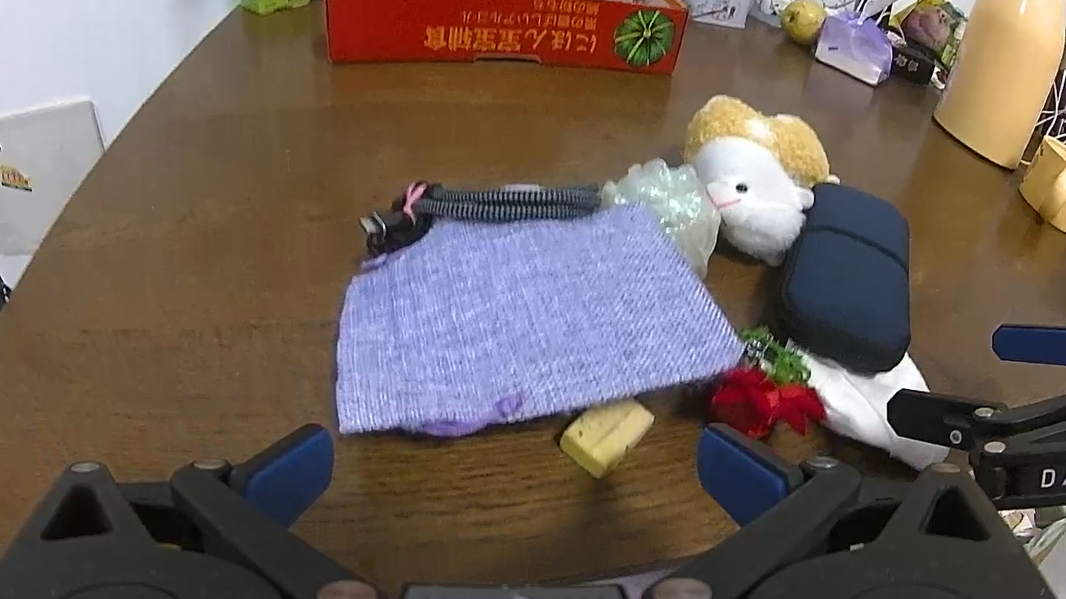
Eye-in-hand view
Does dragging the plush toy leftward take it away from the middle of the image? -> No
Suppose someone pokes the plush toy so it slides right in the picture; does it go toward the centre or away from the centre of the frame? -> Away from the centre
If you slide a sheet of paper down over the printed photo from its top edge, which of the plush toy or the yellow block at pixel (605, 433) gets hidden first? -> The plush toy
